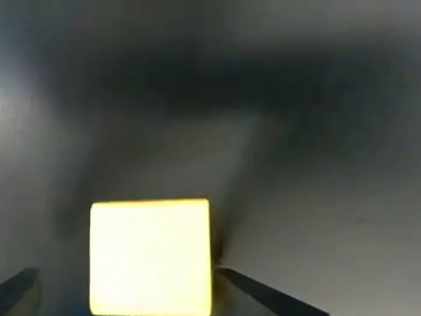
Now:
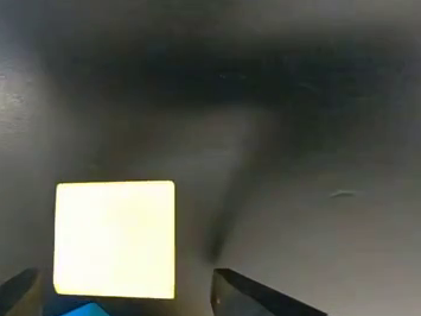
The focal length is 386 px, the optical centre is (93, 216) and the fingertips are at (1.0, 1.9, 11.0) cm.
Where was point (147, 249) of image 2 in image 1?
[182, 268]
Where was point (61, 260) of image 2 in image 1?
[96, 281]
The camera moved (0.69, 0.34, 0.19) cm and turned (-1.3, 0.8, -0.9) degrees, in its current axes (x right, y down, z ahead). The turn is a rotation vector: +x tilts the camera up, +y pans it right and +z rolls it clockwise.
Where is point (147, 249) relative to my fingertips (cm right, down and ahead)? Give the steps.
Same point in image 1: (182, 268)
Lens distortion: small
Without the rotation = (182, 268) rotated by (1.3, -0.8, 0.9) degrees = (175, 260)
Parallax in x = 175 - 147 = 28 px
Pixels from centre = 175 - 93 = 82 px
Depth = (focal length · move right - pixels from centre · move ahead) / parallax = (386 · 0.69 - 82 · 0.19) / 28 = (266.34 - 15.58) / 28 = 250.76 / 28 = 9.0 cm
Right of the camera = (x - centre x) · depth / focal length = (147 - 93) · 9.0 / 386 = 1.3 cm
Down from the camera = (y - centre y) · depth / focal length = (249 - 216) · 9.0 / 386 = 0.8 cm
From the fingertips = (right, down, depth) - fingertips = (1.3, 0.8, 9.0) - (1.0, 1.9, 11.0) = (0.3, -1.1, -2.0) cm
Between the fingers? maybe
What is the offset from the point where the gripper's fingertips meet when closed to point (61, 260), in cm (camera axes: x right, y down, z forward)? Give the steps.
Same point in image 1: (96, 281)
Lens distortion: small
Without the rotation = (96, 281) rotated by (1.3, -0.8, 0.9) degrees = (90, 272)
Parallax in x = 90 - 61 = 29 px
Pixels from centre = 90 - 93 = -3 px
Depth = (focal length · move right - pixels from centre · move ahead) / parallax = (386 · 0.69 - (-3) · 0.19) / 29 = (266.34 - (-0.57)) / 29 = 266.91 / 29 = 9.2 cm
Right of the camera = (x - centre x) · depth / focal length = (61 - 93) · 9.2 / 386 = -0.8 cm
Down from the camera = (y - centre y) · depth / focal length = (260 - 216) · 9.2 / 386 = 1.0 cm
From the fingertips = (right, down, depth) - fingertips = (-0.8, 1.0, 9.2) - (1.0, 1.9, 11.0) = (-1.8, -0.9, -1.8) cm
Between the fingers? maybe
